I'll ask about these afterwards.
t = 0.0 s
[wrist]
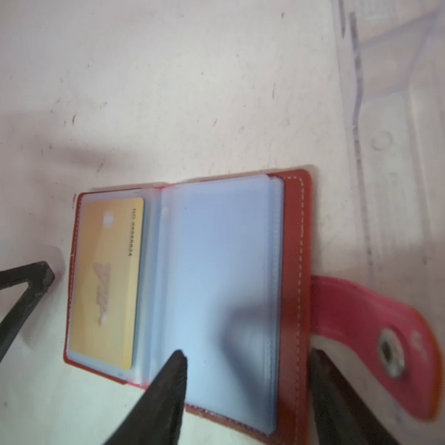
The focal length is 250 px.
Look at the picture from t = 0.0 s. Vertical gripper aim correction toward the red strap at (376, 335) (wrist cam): up
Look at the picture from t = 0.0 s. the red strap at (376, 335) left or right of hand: right
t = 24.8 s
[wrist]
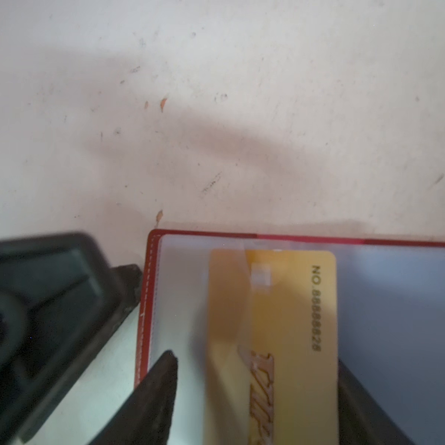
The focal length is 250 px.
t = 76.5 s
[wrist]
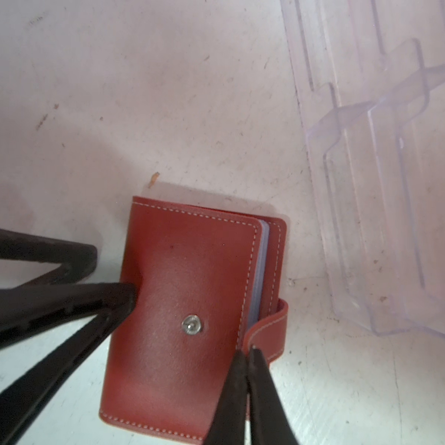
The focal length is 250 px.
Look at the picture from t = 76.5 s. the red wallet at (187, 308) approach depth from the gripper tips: 2.8 centimetres
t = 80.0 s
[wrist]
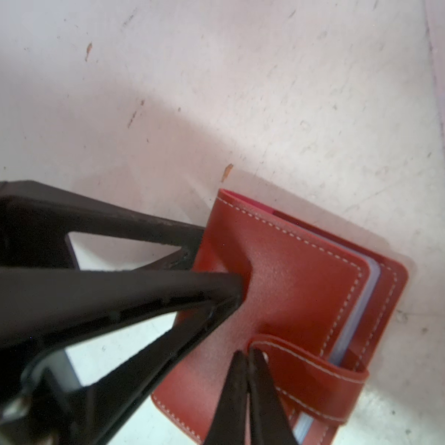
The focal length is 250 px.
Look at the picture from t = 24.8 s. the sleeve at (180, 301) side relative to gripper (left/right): left
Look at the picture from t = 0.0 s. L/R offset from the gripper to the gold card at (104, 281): 8.1 centimetres to the left
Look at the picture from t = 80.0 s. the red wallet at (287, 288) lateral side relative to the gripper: right
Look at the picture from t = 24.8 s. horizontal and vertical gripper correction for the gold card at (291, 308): 1.6 centimetres to the right, 2.7 centimetres up
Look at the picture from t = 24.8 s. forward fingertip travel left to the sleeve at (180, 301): 3.3 centimetres
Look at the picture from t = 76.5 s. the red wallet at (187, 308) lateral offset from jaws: 2.6 centimetres to the left
